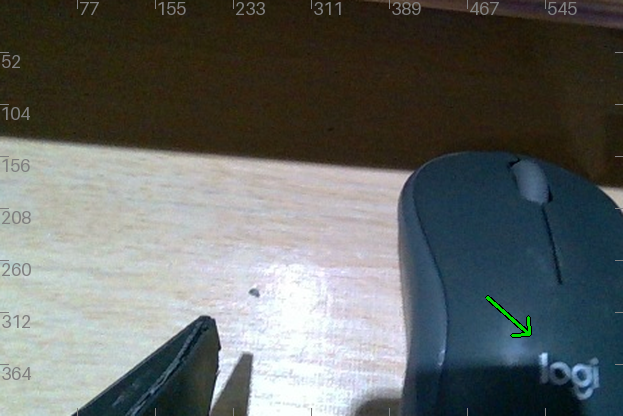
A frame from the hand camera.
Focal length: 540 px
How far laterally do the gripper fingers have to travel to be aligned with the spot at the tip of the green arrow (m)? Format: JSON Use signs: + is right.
{"right_m": 0.019}
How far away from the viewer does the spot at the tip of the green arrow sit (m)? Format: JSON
{"result_m": 0.101}
